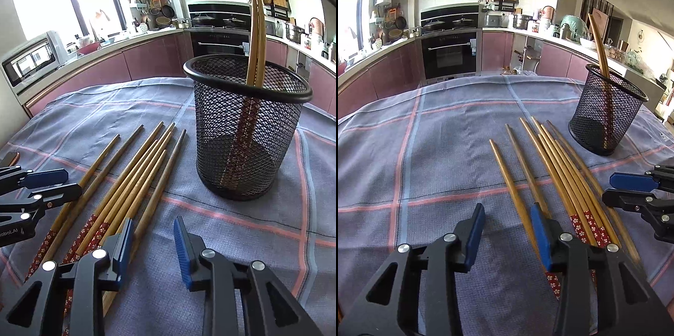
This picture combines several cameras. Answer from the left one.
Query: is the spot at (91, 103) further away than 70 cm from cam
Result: no
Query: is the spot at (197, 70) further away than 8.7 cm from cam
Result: yes
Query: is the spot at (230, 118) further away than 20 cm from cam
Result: no
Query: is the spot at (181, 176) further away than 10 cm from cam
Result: yes
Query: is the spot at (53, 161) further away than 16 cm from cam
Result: yes
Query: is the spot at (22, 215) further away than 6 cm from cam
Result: yes
